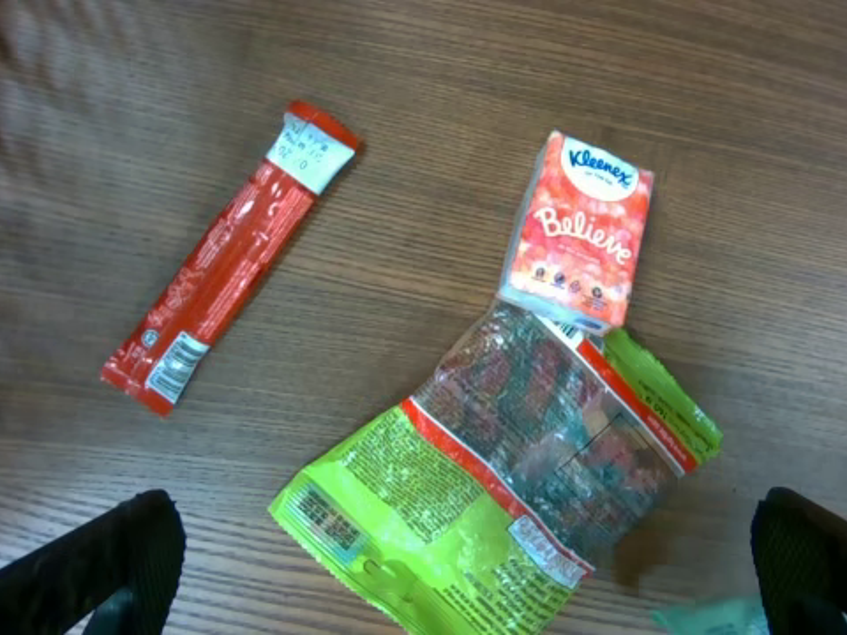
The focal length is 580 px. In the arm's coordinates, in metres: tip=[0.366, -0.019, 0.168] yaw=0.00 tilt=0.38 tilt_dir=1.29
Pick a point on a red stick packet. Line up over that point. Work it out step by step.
Red stick packet: at (149, 367)
Where the gripper would land: (429, 356)
Offset right in the picture ≈ -0.124 m
Offset up in the picture ≈ -0.002 m
Picture right, in the arm's axes = (cos(yaw), sin(yaw)) = (cos(0.00), sin(0.00)) = (1.000, 0.000)
Picture up, in the arm's axes = (-sin(yaw), cos(yaw)) = (0.000, 1.000)
Move = offset right × picture right + offset up × picture up = -0.124 × (1.000, 0.000) + (-0.002) × (0.000, 1.000) = (-0.124, -0.002) m
Target = tip + move = (0.366, -0.019) + (-0.124, -0.002) = (0.242, -0.021) m
Distance to move = √((-0.124)² + (-0.002)²) = 0.124 m
Lined up before moving (within 0.02 m)? 0.124 ≥ 0.02, so no
